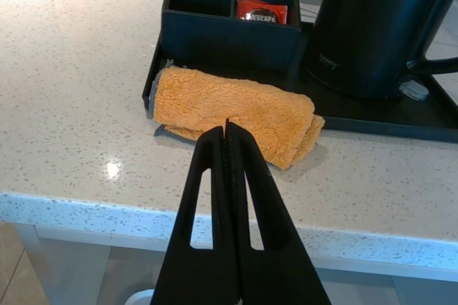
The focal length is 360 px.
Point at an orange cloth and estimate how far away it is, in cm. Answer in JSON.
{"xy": [203, 98], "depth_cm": 31.8}
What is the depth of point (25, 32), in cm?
45.4
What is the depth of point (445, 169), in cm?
34.8
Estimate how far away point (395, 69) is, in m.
0.39
